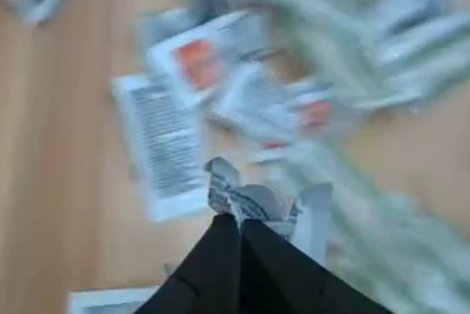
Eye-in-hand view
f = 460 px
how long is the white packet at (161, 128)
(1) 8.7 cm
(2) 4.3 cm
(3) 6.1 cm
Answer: 3
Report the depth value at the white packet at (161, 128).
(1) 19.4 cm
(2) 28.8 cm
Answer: 1
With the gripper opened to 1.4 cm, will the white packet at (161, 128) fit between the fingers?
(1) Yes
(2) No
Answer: 2
